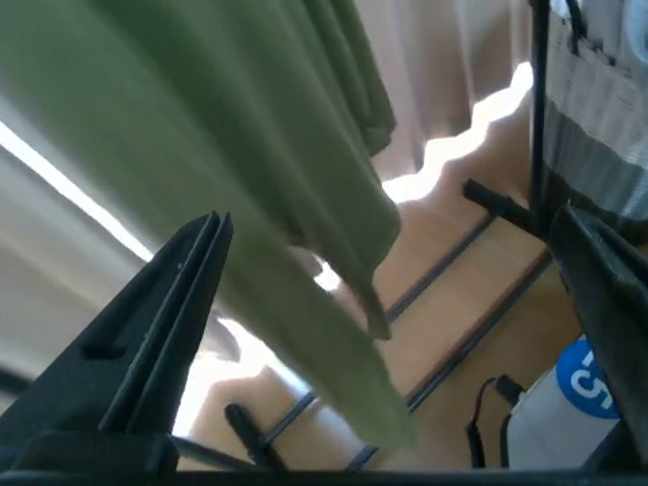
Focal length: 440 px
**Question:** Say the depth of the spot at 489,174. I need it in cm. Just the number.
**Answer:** 102.5

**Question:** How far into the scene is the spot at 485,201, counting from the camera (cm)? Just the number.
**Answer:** 98.6

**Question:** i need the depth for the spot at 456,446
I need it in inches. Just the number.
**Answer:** 29.2

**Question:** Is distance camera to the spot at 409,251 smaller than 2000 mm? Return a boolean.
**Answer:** true

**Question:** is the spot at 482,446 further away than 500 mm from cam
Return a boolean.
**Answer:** true

